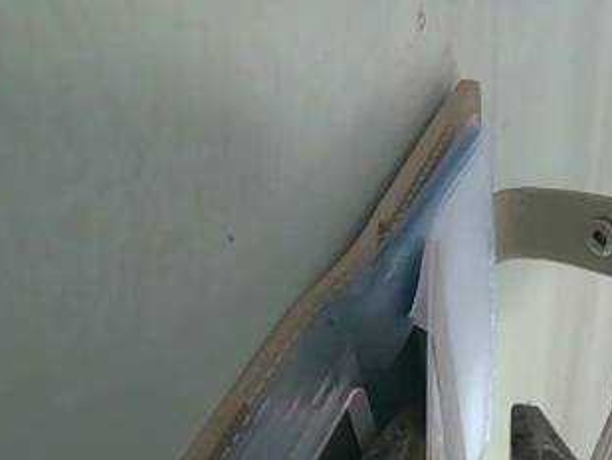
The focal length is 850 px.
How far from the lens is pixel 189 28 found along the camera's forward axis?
102 millimetres

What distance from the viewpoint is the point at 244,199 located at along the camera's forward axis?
0.382 feet

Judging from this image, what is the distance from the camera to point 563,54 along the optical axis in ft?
0.969

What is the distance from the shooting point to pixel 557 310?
355 millimetres

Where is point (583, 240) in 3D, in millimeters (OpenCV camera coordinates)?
(68, 2, 201)

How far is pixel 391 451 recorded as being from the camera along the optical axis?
0.377 ft

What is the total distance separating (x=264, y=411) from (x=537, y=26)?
177 mm

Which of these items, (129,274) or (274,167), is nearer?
(129,274)

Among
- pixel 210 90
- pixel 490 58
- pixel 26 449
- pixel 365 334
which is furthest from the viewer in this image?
pixel 490 58

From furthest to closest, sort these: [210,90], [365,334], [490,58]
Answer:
[490,58] → [365,334] → [210,90]

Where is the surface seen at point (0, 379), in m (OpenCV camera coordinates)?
(-0.027, 0.014, 0.082)

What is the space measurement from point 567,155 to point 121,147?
10.29 inches

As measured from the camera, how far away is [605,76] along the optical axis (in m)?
0.386

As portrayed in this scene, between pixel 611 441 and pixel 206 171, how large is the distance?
63.0 centimetres

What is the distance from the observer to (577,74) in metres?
0.321

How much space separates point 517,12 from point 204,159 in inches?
5.97

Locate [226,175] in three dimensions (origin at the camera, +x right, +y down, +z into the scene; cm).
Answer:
(-0.9, -0.7, 11.2)

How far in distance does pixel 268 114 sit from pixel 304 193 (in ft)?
0.052

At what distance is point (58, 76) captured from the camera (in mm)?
85

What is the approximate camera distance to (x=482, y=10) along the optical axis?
0.201 m

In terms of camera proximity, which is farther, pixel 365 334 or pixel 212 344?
pixel 365 334

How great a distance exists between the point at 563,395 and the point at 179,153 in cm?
34.5
